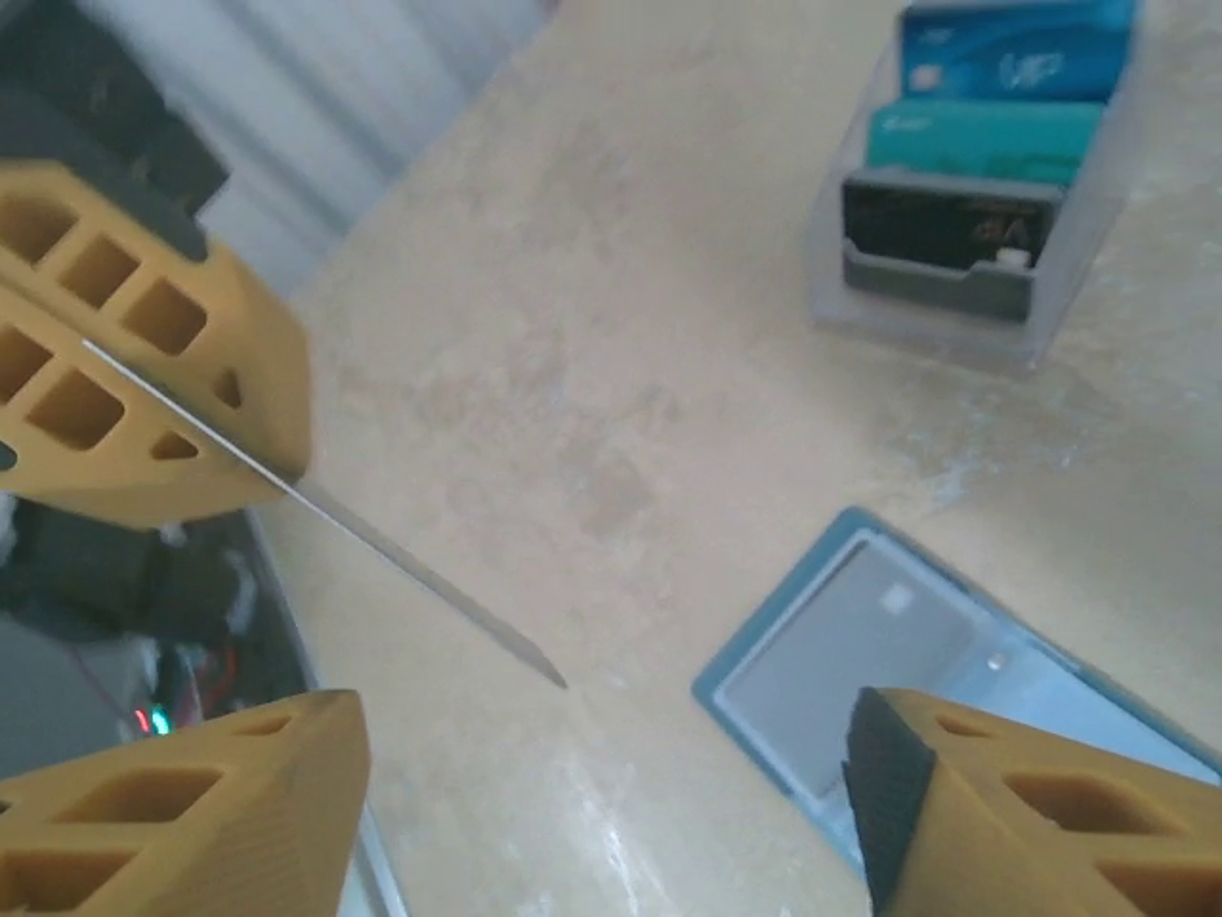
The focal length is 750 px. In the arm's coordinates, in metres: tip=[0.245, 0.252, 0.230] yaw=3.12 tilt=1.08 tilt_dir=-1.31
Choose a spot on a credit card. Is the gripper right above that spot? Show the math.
Credit card: at (1024, 142)
Going straight down, the gripper lands at: (907, 841)
Offset right in the picture ≈ 0.101 m
Offset up in the picture ≈ 0.237 m
Picture right, in the arm's axes = (cos(yaw), sin(yaw)) = (cos(3.12), sin(3.12)) = (-1.000, 0.022)
Picture up, in the arm's axes = (-sin(yaw), cos(yaw)) = (-0.022, -1.000)
Move = offset right × picture right + offset up × picture up = 0.101 × (-1.000, 0.022) + 0.237 × (-0.022, -1.000) = (-0.106, -0.235) m
Goal = tip + move = (0.245, 0.252) + (-0.106, -0.235) = (0.139, 0.017) m
Distance to move = √((-0.106)² + (-0.235)²) = 0.258 m
Lined up (within 0.02 m)? 0.258 ≥ 0.02, so no
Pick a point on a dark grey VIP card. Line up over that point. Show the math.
Dark grey VIP card: at (944, 220)
Going straight down, the gripper lands at: (907, 841)
Offset right in the picture ≈ 0.066 m
Offset up in the picture ≈ 0.220 m
Picture right, in the arm's axes = (cos(yaw), sin(yaw)) = (cos(3.12), sin(3.12)) = (-1.000, 0.022)
Picture up, in the arm's axes = (-sin(yaw), cos(yaw)) = (-0.022, -1.000)
Move = offset right × picture right + offset up × picture up = 0.066 × (-1.000, 0.022) + 0.220 × (-0.022, -1.000) = (-0.071, -0.219) m
Goal = tip + move = (0.245, 0.252) + (-0.071, -0.219) = (0.174, 0.033) m
Distance to move = √((-0.071)² + (-0.219)²) = 0.230 m
Already lined up (within 0.02 m)? 0.230 ≥ 0.02, so no
